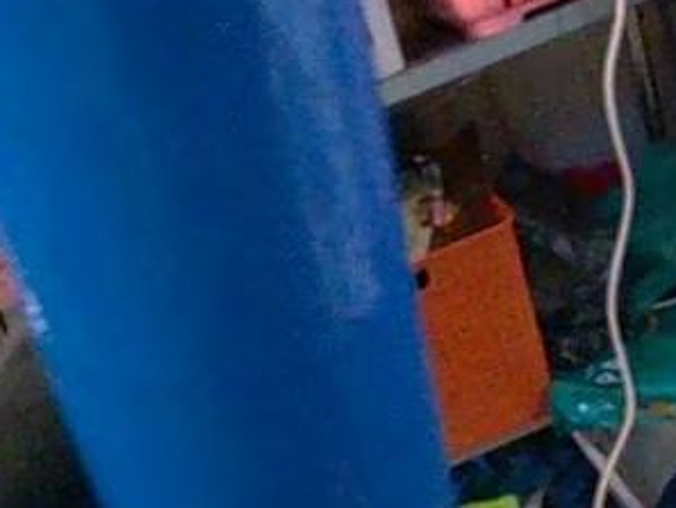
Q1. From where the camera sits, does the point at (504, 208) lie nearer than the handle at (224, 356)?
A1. no

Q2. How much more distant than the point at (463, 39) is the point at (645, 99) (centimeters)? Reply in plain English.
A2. The range offset of the point at (645, 99) beyond the point at (463, 39) is 26.3cm.

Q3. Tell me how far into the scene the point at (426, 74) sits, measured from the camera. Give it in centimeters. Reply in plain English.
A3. The point at (426, 74) is at a depth of 79.8cm.

